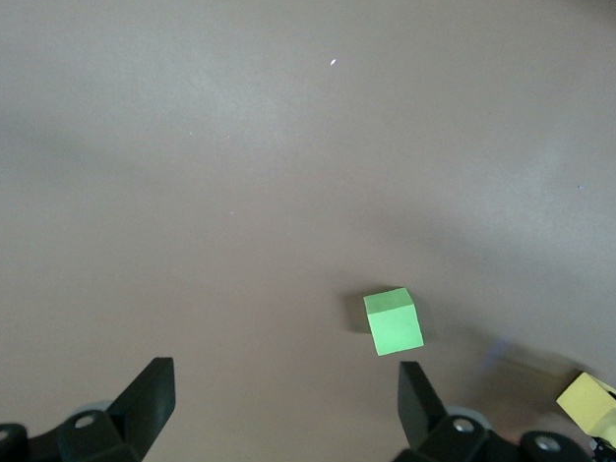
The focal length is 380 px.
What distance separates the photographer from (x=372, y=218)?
51.9 cm

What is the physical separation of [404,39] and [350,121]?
11.8cm

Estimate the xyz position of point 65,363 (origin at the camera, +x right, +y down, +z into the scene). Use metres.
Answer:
(-0.377, 0.206, 0.587)

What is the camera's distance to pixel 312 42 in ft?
1.58

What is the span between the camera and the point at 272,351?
0.56 m

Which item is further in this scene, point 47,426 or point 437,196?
point 47,426

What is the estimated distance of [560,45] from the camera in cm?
46.7

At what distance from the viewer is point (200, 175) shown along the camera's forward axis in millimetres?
522

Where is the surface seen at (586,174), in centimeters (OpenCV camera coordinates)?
(36.5, -7.4, 49.2)

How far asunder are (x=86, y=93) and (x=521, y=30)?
1.848 ft

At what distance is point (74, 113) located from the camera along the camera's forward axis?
51.5 centimetres

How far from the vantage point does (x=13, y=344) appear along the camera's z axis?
58.6 centimetres

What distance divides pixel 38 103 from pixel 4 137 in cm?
7.0

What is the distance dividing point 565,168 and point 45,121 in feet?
2.29

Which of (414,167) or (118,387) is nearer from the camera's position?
(414,167)

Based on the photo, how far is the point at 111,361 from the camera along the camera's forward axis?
22.91 inches

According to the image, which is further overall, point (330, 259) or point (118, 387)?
point (118, 387)

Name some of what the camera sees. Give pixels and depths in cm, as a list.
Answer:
- green foam cube (393,321): 48.2 cm
